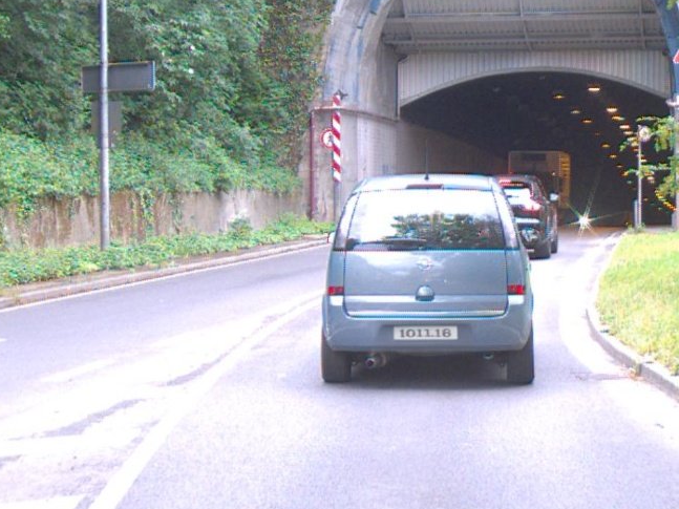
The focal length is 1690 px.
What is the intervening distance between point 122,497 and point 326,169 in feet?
142

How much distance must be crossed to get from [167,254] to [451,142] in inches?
1652

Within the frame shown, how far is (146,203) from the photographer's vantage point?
35.2m

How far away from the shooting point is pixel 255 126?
50290 millimetres

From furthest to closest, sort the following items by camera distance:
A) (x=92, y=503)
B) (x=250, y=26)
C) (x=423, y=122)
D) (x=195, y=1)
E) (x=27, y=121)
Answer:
(x=423, y=122) > (x=250, y=26) > (x=195, y=1) > (x=27, y=121) > (x=92, y=503)

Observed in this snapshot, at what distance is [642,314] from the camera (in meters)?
17.2

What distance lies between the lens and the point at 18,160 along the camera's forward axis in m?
28.1

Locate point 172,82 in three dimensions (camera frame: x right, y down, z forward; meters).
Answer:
(-3.56, -3.50, 36.17)

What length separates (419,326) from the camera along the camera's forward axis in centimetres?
1235

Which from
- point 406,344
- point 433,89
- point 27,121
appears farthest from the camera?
point 433,89

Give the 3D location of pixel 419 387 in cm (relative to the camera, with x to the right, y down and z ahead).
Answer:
(62, 98, 1320)

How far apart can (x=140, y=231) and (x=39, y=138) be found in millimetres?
3275

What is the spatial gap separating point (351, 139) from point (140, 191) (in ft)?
60.6

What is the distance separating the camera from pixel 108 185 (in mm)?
31111

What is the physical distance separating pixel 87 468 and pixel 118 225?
24044 millimetres

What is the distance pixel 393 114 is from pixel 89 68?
2810cm

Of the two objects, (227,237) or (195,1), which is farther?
(195,1)

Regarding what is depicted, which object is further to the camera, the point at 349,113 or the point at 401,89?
the point at 401,89

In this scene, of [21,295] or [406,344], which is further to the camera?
[21,295]

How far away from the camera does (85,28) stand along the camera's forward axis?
33876 millimetres

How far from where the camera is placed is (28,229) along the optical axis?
28587 millimetres

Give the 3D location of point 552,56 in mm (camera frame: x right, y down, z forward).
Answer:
(7464, -6611, 58912)

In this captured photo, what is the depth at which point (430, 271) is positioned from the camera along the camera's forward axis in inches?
485
